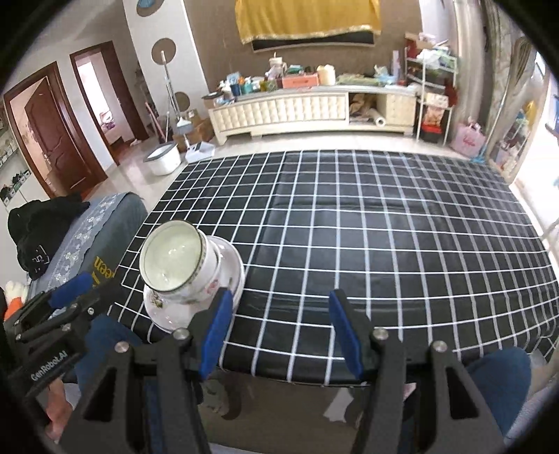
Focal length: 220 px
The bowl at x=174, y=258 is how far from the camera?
0.256m
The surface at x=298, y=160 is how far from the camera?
0.575m
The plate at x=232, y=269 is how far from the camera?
0.334m
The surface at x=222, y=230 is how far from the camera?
0.445m
